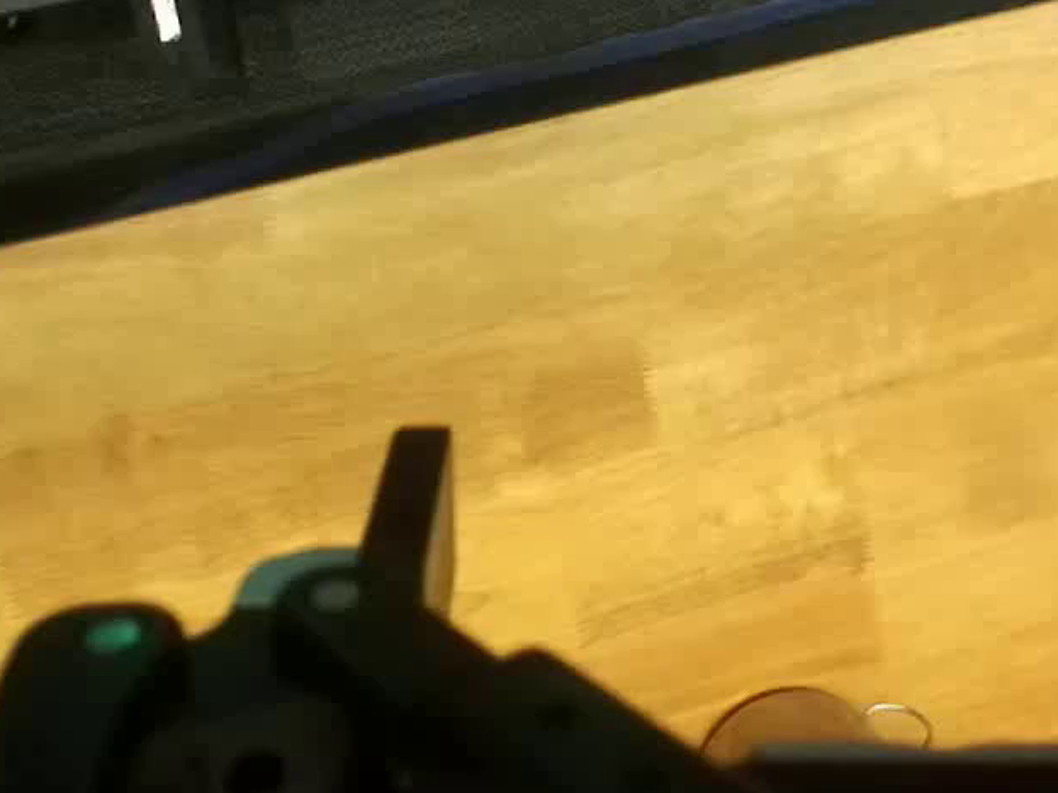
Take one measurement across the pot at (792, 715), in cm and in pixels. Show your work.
True size ≈ 9.6 cm
Opposite edges: (708, 731), (916, 710)
Size in the image = √((916 − 708)² + (731 − 710)²) = 209 px
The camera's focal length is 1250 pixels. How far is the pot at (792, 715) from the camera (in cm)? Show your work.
Distance from the camera = focal length × true size ÷ size in the image = 1250 × 9.6 ÷ 209 = 57.4 cm
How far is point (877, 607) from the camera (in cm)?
54.8
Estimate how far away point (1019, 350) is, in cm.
53.4
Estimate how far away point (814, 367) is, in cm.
52.2
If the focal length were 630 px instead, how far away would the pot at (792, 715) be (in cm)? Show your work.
Distance from the camera = focal length × true size ÷ size in the image = 630 × 9.6 ÷ 209 = 28.9 cm
